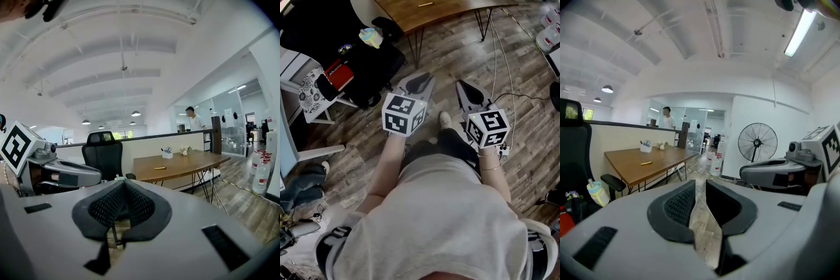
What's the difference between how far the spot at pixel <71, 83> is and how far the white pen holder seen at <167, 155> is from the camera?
~132.7 centimeters
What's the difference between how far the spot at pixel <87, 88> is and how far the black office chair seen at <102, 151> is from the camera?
~200.7 centimeters
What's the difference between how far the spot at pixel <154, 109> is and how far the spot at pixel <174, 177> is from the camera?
~416.3 centimeters
